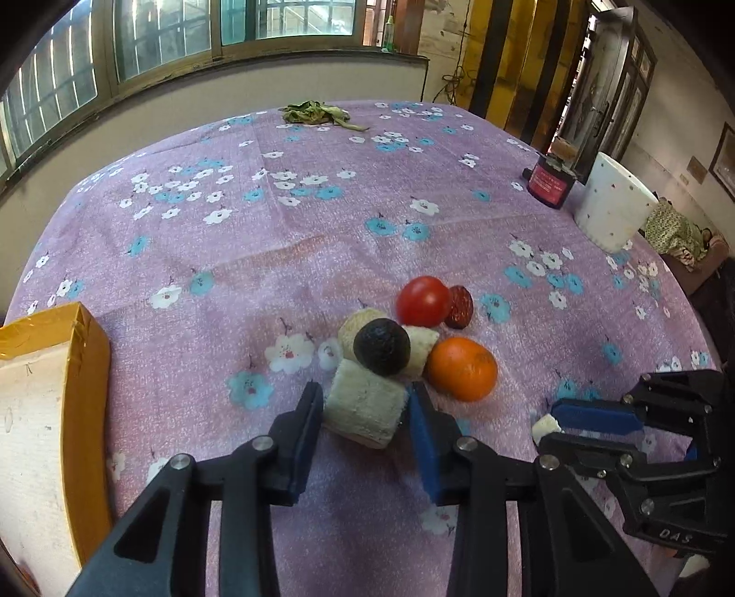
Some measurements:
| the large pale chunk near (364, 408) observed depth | 107 mm |
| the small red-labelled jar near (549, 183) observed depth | 264 mm |
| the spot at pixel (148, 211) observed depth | 222 mm |
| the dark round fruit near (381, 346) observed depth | 116 mm |
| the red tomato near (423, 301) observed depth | 146 mm |
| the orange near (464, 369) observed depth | 121 mm |
